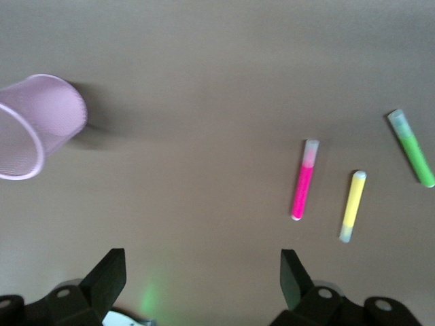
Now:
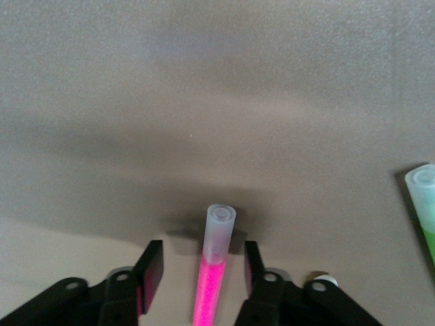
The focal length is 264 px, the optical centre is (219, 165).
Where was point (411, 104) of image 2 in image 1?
[386, 87]
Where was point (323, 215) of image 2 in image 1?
[356, 138]
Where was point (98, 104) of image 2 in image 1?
[266, 101]
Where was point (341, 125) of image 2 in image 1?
[360, 98]
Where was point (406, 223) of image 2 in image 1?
[392, 137]
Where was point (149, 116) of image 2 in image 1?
[286, 104]
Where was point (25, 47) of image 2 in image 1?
[243, 84]
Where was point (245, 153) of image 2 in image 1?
[323, 114]
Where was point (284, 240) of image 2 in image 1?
[339, 154]
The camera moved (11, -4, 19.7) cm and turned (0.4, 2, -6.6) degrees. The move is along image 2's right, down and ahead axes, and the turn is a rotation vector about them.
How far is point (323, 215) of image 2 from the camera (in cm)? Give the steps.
Match in image 1: (356, 138)
Lens distortion: small
Corrected for the turn = (356, 138) rotated by (-0.4, -2, 6.6) degrees = (346, 155)
Disparity in y = 155 − 215 = -60 px
Pixels from centre = 155 − 165 = -10 px
Depth = (focal length × move down − pixels from centre × move ahead) / disparity = (264 × (-4) − (-10) × 19.7) / (-60) = (-1056 − (-197)) / (-60) = -859 / (-60) = 14.3 cm
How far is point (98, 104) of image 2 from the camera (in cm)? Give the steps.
Match in image 1: (266, 101)
Lens distortion: small
Corrected for the turn = (266, 101) rotated by (-0.4, -2, 6.6) degrees = (263, 109)
Disparity in x = 263 − 98 = 165 px
Pixels from centre = 263 − 219 = 44 px
Depth = (focal length × move right − pixels from centre × move ahead) / disparity = (264 × 11 − 44 × 19.7) / 165 = (2904 − 866.8) / 165 = 2037.2 / 165 = 12.3 cm
